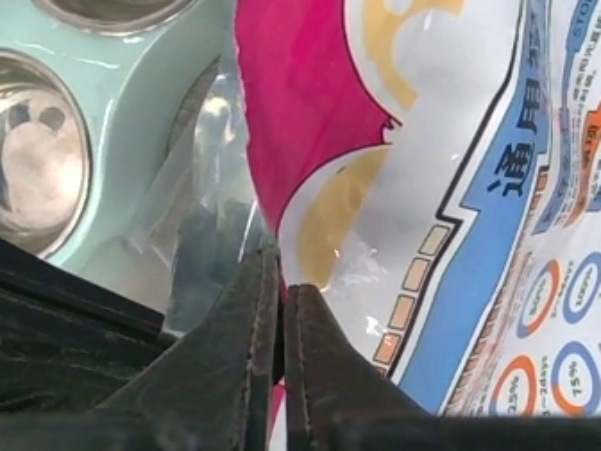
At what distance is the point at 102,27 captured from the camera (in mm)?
390

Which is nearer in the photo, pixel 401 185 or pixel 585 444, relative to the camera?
pixel 585 444

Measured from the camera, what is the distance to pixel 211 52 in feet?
1.383

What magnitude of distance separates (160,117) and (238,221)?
0.293m

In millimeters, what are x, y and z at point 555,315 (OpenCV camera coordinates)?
(77, 27, 236)

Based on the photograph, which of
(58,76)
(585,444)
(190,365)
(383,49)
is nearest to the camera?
(585,444)

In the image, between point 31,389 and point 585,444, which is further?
point 31,389

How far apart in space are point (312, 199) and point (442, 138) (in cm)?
2.4

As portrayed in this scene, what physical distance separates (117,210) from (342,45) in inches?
12.32

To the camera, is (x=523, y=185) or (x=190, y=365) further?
(x=523, y=185)

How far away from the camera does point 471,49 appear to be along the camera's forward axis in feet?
0.396

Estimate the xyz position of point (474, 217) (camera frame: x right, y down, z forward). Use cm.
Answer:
(3.1, -0.1, 13.6)

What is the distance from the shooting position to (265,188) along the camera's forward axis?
5.27 inches

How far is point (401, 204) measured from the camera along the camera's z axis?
0.437 feet

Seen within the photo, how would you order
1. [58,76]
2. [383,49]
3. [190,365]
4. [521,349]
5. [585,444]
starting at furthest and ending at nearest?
[58,76] > [521,349] > [383,49] > [190,365] > [585,444]

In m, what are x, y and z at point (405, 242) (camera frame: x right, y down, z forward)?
(0.018, 0.003, 0.136)

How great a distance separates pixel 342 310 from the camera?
0.141 metres

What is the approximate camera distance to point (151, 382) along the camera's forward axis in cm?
9.4

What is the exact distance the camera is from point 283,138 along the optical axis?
12.9 centimetres

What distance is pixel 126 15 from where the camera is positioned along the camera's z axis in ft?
1.298

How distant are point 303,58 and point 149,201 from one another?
1.049 ft

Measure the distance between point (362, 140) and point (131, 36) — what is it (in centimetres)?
28.6
